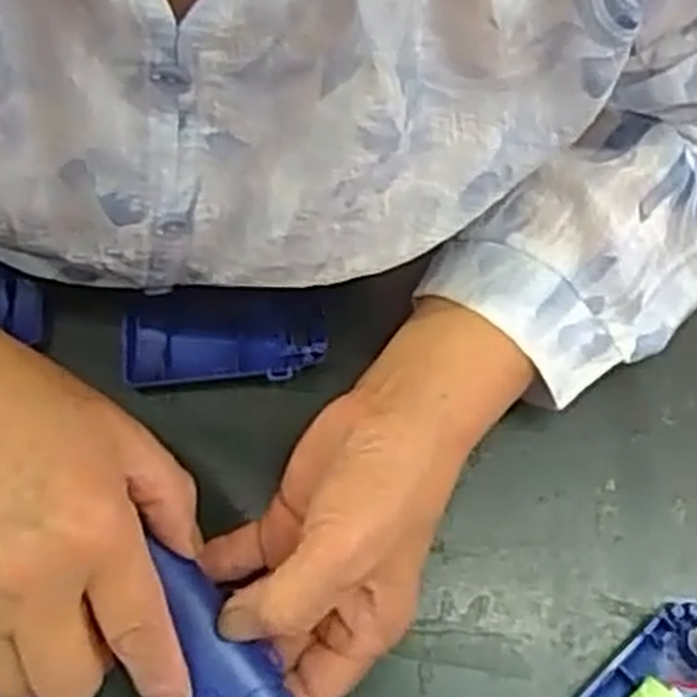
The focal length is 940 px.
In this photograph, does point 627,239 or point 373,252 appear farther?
point 627,239

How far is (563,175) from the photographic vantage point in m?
0.393

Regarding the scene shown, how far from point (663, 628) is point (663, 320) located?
128 millimetres

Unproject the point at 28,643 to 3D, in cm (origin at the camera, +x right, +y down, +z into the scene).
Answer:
(-10.3, 9.4, 31.7)

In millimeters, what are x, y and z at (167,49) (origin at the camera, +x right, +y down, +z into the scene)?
(-54, -89, 275)

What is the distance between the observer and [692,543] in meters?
0.419

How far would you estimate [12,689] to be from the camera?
331 millimetres

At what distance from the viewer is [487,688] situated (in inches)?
15.84

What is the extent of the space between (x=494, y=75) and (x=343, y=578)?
182 mm

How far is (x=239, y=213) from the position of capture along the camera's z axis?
0.346m

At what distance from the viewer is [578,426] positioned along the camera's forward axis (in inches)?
17.30

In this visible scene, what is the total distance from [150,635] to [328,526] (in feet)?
0.226

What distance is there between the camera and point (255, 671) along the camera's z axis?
1.203ft

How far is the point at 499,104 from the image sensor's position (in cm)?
31.4

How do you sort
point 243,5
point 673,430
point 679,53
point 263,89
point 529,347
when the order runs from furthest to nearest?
point 673,430 → point 529,347 → point 679,53 → point 263,89 → point 243,5

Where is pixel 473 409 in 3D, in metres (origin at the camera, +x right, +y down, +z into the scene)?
(0.049, 0.023, 0.371)

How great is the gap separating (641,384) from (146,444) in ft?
0.764

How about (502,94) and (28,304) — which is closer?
(502,94)

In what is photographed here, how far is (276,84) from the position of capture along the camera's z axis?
0.294 m

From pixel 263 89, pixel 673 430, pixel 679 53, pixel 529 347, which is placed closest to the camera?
pixel 263 89

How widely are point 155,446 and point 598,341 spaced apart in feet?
0.601

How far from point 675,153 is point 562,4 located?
0.126 m
